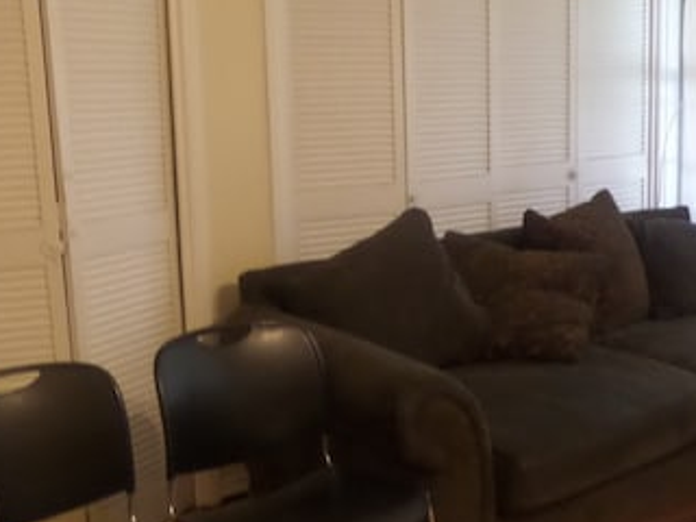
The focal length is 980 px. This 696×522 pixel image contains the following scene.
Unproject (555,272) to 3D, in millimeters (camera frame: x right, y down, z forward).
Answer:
(711, 41, 3353)

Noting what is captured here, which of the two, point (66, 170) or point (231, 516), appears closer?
point (231, 516)

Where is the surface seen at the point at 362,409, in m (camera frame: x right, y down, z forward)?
(0.04, 0.38, 2.49)

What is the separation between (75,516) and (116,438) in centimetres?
92

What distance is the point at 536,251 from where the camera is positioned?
11.5ft

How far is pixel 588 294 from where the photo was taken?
337 centimetres

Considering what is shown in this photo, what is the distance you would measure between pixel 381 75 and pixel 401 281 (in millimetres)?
899

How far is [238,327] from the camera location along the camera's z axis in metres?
2.47

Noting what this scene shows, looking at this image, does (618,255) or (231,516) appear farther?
(618,255)

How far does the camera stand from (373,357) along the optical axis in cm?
254

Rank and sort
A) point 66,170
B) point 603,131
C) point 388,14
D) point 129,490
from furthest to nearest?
point 603,131, point 388,14, point 66,170, point 129,490

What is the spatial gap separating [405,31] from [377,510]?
199 centimetres

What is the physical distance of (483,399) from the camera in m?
2.82

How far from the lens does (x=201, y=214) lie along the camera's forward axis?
3253mm

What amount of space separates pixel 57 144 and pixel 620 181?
8.48 ft

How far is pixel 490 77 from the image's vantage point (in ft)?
12.8

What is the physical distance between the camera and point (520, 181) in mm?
4065

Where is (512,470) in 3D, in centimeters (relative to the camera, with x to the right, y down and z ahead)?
(42, 54, 251)

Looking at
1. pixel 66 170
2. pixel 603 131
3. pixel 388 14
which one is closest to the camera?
pixel 66 170

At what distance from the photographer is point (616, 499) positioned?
276 cm

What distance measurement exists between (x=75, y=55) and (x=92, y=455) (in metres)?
1.24

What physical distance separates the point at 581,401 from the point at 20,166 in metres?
1.74

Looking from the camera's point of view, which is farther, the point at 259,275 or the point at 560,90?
the point at 560,90
